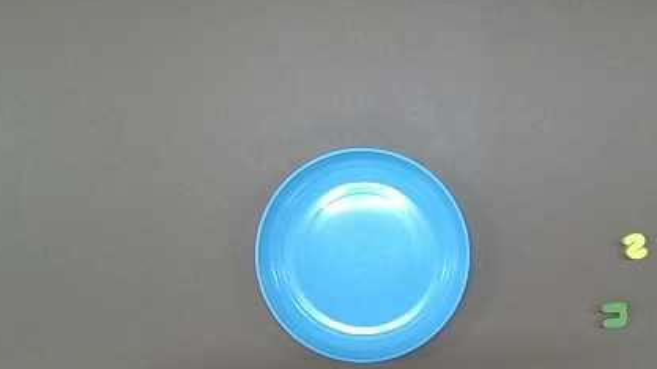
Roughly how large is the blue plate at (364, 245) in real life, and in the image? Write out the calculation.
True span ~ 19.8 cm
Opposite edges: (362, 149), (362, 361)
Span in the image = 361 - 149 = 212 px
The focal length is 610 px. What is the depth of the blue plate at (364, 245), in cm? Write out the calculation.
Depth = focal length * true span / span in the image = 610 * 19.8 / 212 = 57.0 cm
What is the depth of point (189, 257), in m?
0.59
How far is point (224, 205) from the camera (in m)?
0.59
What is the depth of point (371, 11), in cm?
58.4
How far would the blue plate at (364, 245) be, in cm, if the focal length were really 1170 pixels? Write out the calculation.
Depth = focal length * true span / span in the image = 1170 * 19.8 / 212 = 109.3 cm
